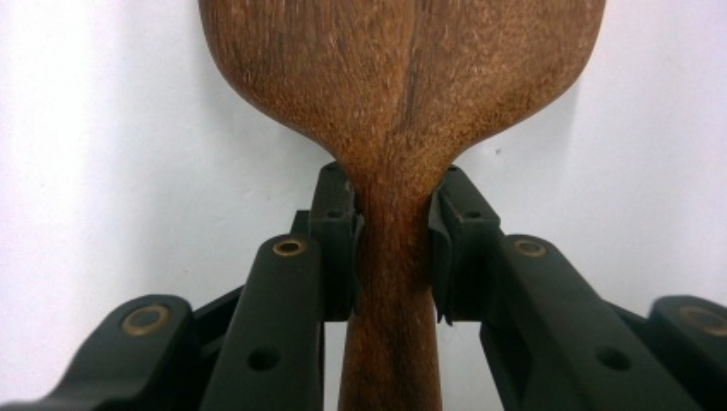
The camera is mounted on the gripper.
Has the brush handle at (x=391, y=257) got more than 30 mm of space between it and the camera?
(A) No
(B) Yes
B
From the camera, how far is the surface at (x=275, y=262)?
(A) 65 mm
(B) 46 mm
A
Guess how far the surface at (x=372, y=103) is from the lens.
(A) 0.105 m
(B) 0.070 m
B
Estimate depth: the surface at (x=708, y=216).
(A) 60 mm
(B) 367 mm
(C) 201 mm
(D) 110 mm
D
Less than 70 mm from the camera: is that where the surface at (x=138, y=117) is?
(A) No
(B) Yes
A
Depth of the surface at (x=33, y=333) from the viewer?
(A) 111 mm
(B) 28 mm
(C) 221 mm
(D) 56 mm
A
